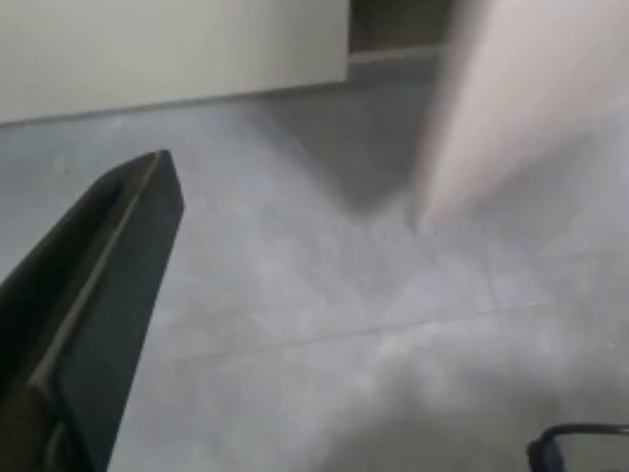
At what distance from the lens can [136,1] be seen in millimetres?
563

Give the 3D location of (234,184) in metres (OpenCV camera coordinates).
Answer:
(-0.082, -0.052, 0.801)

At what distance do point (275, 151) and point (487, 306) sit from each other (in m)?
0.27

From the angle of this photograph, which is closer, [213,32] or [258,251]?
[213,32]

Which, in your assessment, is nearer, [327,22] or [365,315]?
[327,22]

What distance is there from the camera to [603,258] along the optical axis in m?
0.78

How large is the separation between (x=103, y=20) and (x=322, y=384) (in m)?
0.39

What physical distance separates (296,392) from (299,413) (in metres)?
0.02

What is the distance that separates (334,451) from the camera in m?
0.73

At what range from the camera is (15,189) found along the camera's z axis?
0.80 meters

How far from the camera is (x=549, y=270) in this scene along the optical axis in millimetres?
773

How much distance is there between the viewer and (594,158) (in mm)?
808

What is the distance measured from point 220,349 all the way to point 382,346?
0.515 feet

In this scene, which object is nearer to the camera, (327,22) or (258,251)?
(327,22)

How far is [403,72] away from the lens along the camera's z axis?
0.82 metres

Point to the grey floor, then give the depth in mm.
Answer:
(318, 342), 761 mm

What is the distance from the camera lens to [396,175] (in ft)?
2.64

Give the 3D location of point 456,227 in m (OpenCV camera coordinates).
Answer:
(0.146, -0.008, 0.788)
